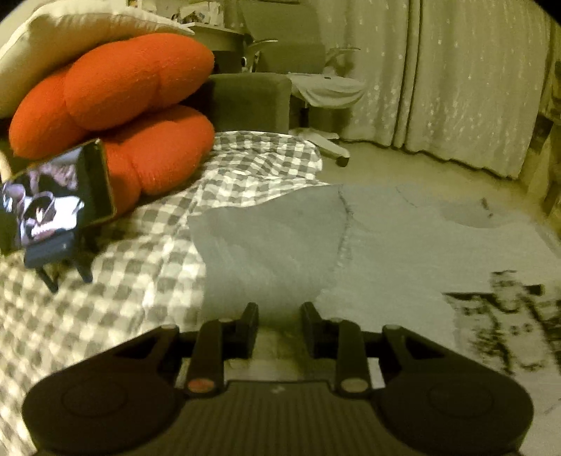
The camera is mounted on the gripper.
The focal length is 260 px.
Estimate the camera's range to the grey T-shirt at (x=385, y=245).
The grey T-shirt at (x=385, y=245) sits about 0.251 meters away.

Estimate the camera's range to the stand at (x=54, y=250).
The stand at (x=54, y=250) sits about 0.189 meters away.

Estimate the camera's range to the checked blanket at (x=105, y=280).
The checked blanket at (x=105, y=280) sits about 0.231 meters away.

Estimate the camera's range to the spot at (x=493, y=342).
The spot at (x=493, y=342) sits about 0.158 meters away.

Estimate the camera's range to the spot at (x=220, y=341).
The spot at (x=220, y=341) sits about 0.094 meters away.

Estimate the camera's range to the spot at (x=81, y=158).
The spot at (x=81, y=158) sits about 0.189 meters away.

